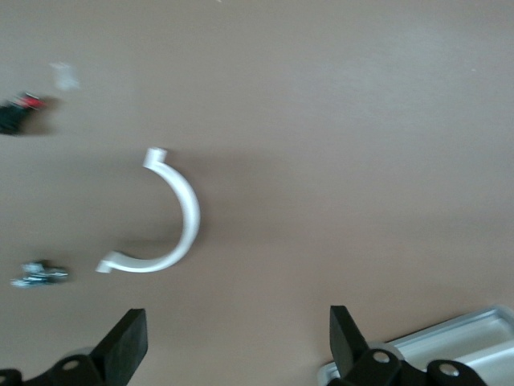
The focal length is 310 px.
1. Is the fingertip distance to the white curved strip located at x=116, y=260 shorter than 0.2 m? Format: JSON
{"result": false}
